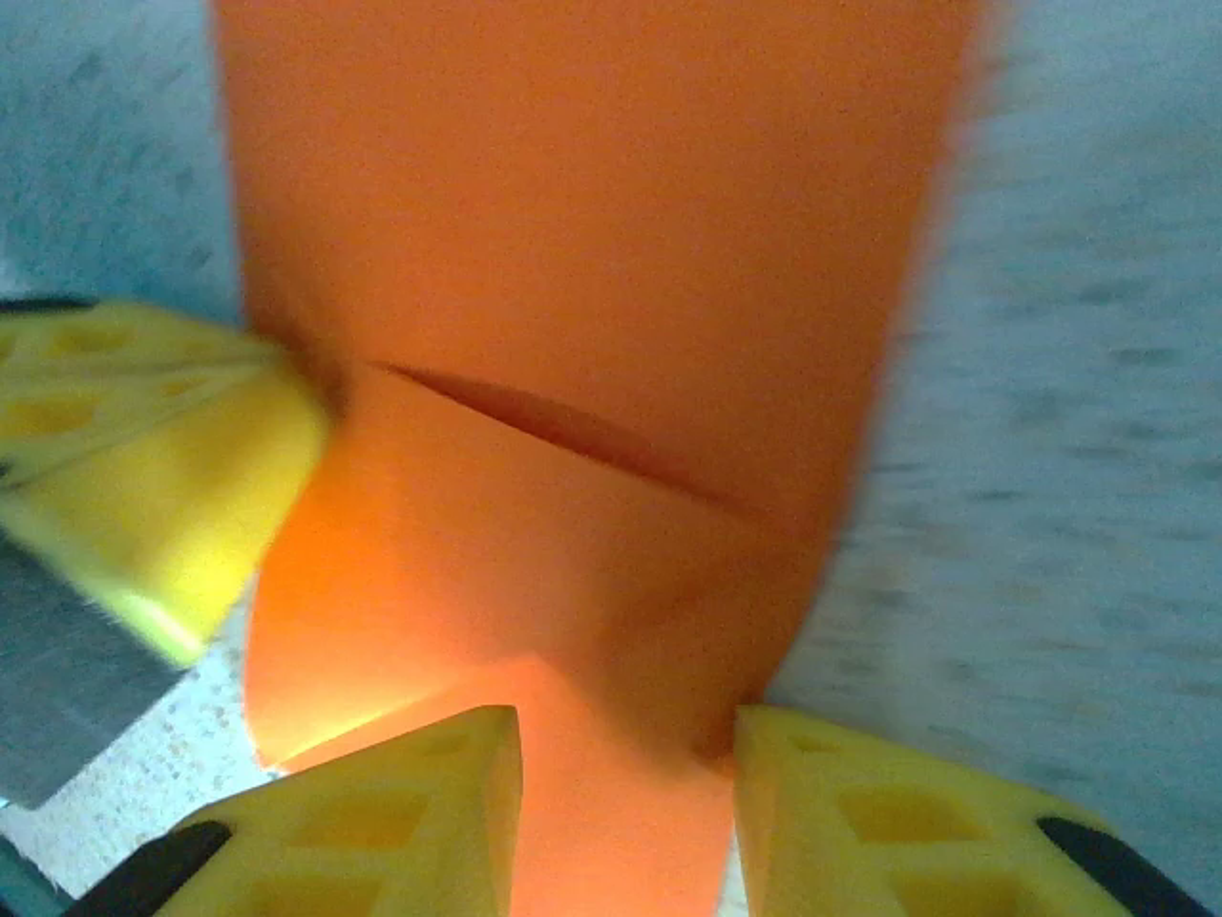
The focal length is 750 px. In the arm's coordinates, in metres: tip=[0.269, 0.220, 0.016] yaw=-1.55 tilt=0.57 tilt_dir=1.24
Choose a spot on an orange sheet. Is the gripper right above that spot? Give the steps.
Orange sheet: pixel (579, 249)
Spot straight below the gripper: (655, 712)
Offset right in the picture: about -0.010 m
Offset up in the picture: about 0.060 m
Picture right, in the arm's axes = (cos(yaw), sin(yaw)) = (cos(-1.55), sin(-1.55)) = (0.021, -1.000)
Picture up, in the arm's axes = (-sin(yaw), cos(yaw)) = (1.000, 0.021)
Move = offset right * picture right + offset up * picture up = -0.010 * (0.021, -1.000) + 0.060 * (1.000, 0.021) = (0.060, 0.011) m
Target = tip + move = (0.269, 0.220) + (0.060, 0.011) = (0.329, 0.231) m
Length of the move = sqrt(0.060^2 + 0.011^2) = 0.061 m
Lined up (within 0.02 m)? 0.061 >= 0.02, so no
